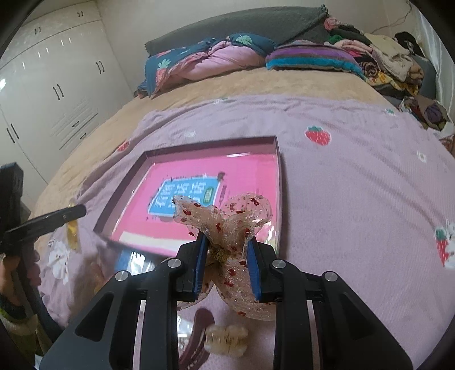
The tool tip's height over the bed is 84 millimeters.
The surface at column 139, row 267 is 20 millimeters above the bed.
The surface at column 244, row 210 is 93 millimeters above the bed.
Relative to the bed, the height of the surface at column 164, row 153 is 22 millimeters.
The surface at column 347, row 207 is 0 millimeters above the bed.
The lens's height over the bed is 199 millimeters.
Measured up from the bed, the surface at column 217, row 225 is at 102 millimeters.
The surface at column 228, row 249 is 92 millimeters above the bed.
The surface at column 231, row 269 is 84 millimeters above the bed.
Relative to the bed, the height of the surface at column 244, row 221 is 94 millimeters.
